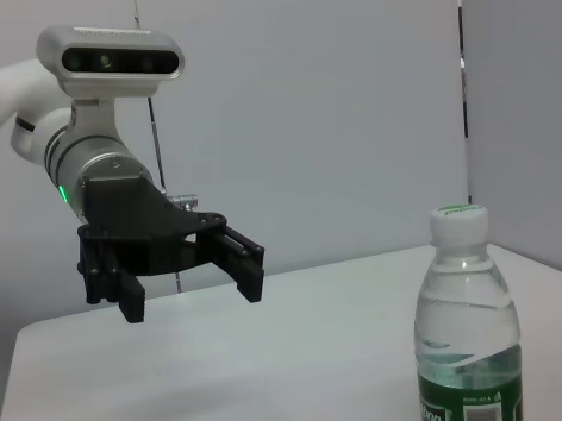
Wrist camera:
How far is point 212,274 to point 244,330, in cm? Estimated: 17.9 cm.
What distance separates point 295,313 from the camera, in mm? Around 783 mm.
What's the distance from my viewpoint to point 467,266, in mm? Depth: 407 mm.
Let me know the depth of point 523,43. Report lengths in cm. Looks like 82.3 cm.
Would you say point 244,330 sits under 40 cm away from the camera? no
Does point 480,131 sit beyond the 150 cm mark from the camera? no
